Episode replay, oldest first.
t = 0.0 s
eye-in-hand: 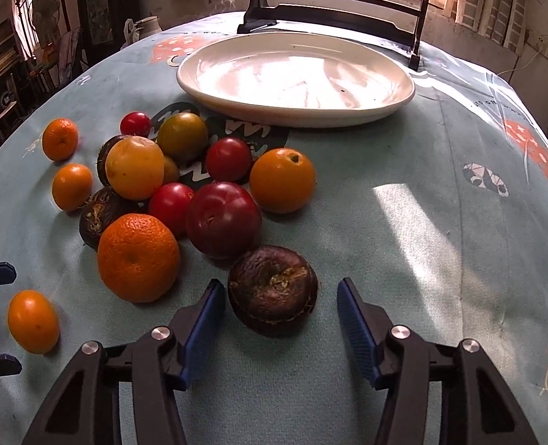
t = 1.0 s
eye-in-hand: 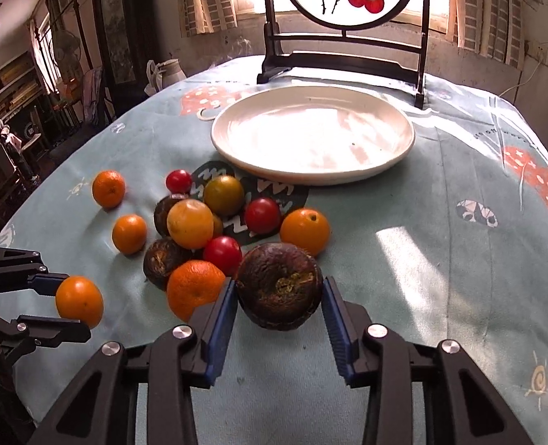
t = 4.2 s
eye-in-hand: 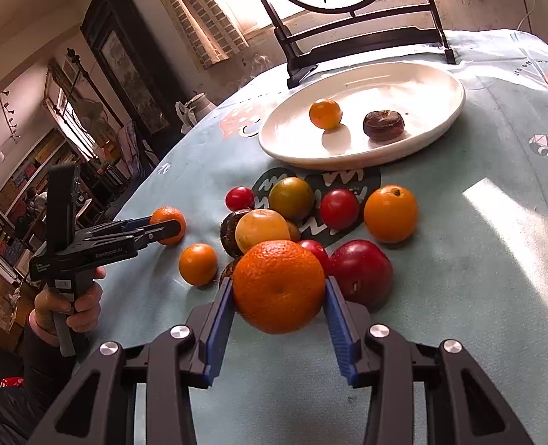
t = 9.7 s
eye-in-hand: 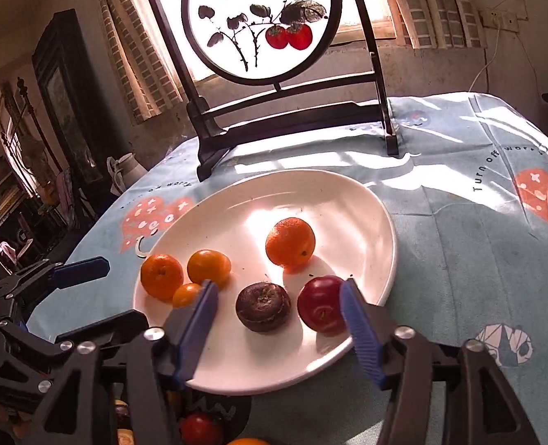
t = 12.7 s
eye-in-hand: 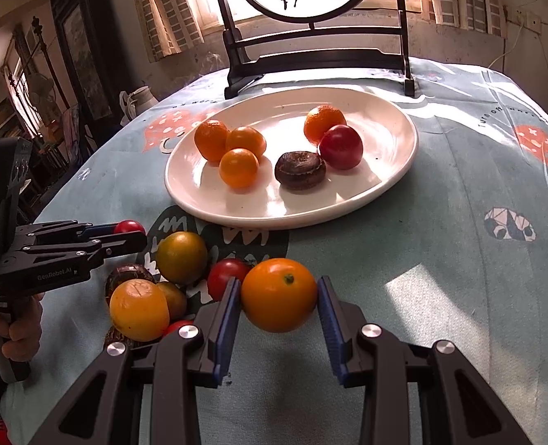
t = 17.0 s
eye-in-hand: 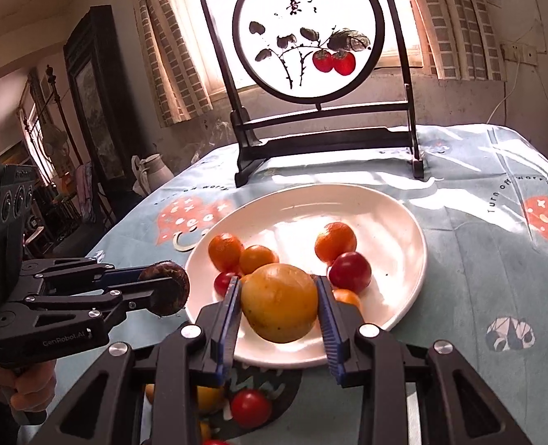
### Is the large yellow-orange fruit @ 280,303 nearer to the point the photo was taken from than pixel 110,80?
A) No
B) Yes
B)

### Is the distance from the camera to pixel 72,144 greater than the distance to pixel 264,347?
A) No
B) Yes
B)

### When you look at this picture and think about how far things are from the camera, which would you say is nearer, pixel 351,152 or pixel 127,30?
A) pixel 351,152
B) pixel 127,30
A)

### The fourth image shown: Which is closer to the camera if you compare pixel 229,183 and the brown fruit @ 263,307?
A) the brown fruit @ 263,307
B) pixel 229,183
A)

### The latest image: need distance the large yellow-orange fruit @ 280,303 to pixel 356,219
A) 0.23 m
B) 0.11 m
A)

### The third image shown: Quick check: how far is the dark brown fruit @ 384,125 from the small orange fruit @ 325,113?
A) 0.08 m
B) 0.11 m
A)

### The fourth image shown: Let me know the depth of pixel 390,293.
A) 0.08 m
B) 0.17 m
B)

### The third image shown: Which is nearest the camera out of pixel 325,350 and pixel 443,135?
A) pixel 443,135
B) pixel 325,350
B)

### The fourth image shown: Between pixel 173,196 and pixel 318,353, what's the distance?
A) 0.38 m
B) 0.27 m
A)

